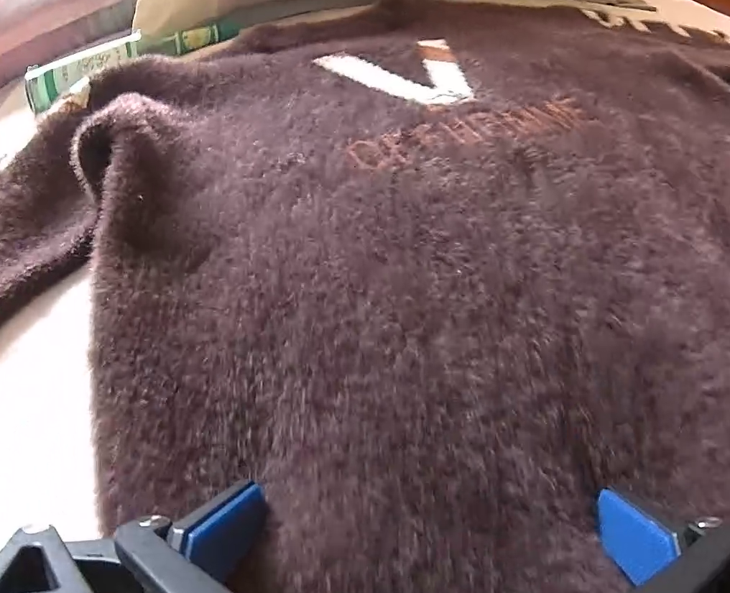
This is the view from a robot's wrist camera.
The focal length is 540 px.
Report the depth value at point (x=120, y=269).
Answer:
21.3 cm.
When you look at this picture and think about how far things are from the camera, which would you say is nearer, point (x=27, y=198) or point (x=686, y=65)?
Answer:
Point (x=27, y=198).
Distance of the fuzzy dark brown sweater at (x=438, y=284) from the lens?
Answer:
19.5 cm.
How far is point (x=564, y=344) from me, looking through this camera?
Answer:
17.0 cm.
